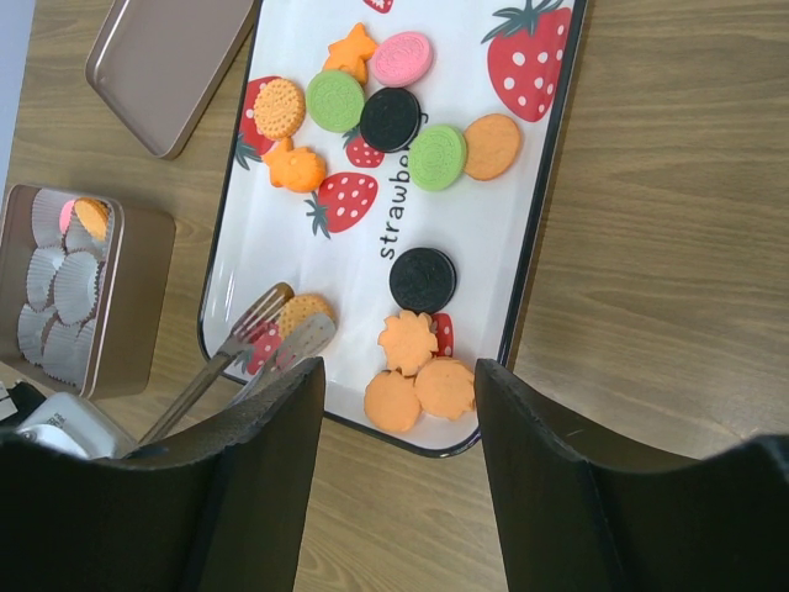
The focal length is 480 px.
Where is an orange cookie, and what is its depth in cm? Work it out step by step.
Pixel: (494, 138)
Endpoints: (493, 115), (493, 178)
Size in pixels = 178 - 115 = 63 px
Physical size ≈ 4.0 cm
Depth = focal length · physical size / size in pixels = 480 · 4.0 / 63 = 30.5 cm
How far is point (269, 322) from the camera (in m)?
0.388
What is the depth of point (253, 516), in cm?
8.6
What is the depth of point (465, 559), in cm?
31.7
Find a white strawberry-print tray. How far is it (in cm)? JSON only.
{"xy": [502, 62], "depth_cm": 31.0}
